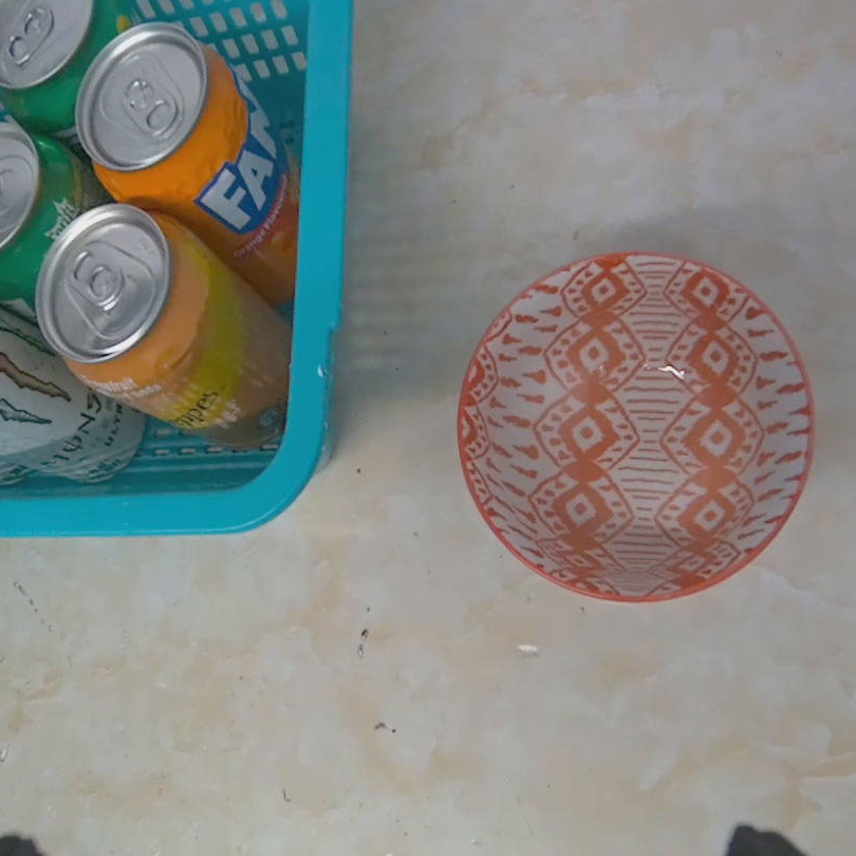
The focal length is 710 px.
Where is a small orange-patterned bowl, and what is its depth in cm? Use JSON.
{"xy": [629, 426], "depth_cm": 28.4}
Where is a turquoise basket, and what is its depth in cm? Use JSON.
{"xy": [317, 206], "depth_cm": 23.5}
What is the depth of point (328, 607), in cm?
31.9
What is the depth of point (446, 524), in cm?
31.0
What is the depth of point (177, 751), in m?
0.33
